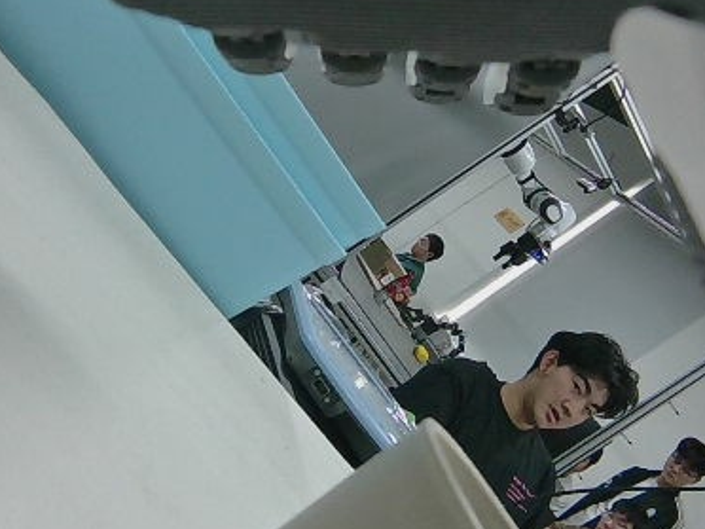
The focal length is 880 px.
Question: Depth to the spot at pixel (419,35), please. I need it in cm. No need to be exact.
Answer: Approx. 9 centimeters.

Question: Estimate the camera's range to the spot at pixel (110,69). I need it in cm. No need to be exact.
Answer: Approx. 50 centimeters.

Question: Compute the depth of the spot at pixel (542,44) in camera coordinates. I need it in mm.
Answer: Approx. 94 millimeters.

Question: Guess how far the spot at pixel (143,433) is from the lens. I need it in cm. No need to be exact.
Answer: Approx. 34 centimeters.

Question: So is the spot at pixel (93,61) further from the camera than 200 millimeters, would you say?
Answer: Yes.

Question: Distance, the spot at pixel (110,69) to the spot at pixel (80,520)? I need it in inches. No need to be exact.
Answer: Approx. 12 inches.

